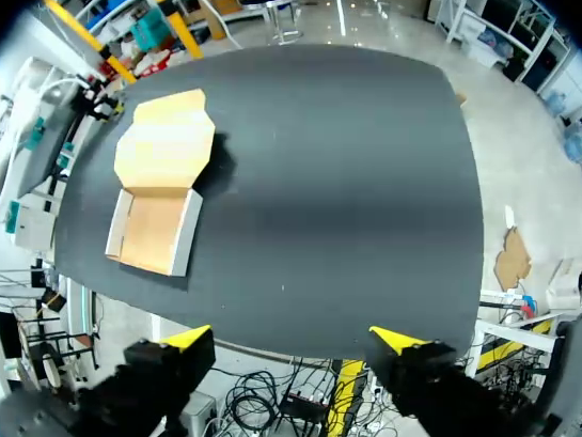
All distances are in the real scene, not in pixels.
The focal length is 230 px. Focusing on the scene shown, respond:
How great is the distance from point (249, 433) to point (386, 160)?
4.249ft

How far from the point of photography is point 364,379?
33.51 inches

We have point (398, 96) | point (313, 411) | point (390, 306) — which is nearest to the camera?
point (390, 306)

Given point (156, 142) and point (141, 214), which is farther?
point (141, 214)

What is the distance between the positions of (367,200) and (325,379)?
90.8 cm

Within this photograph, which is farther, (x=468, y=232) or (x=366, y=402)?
(x=366, y=402)

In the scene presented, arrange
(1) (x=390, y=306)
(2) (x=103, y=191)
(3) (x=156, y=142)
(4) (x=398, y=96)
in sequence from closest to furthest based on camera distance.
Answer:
(1) (x=390, y=306), (3) (x=156, y=142), (4) (x=398, y=96), (2) (x=103, y=191)

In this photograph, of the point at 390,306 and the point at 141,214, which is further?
the point at 141,214

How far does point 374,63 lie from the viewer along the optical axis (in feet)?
1.407

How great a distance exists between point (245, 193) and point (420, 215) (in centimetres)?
29.4

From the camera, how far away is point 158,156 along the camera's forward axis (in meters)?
0.347

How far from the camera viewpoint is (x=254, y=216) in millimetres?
359

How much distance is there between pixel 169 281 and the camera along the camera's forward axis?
35.1 cm

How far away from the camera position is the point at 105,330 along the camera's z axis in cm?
112.5

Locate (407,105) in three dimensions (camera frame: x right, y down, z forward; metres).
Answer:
(0.243, -0.247, 0.385)

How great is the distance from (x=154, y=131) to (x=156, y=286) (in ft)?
0.969

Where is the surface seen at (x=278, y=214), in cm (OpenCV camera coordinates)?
(-2.0, -0.7, 35.5)

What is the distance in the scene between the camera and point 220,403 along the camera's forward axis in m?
0.824

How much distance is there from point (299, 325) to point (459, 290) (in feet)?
0.910

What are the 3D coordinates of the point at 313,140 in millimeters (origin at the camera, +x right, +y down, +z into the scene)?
(40, -140, 383)

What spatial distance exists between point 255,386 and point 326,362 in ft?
1.187

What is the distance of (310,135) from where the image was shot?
1.269 ft

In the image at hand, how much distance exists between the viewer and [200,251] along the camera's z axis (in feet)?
1.169
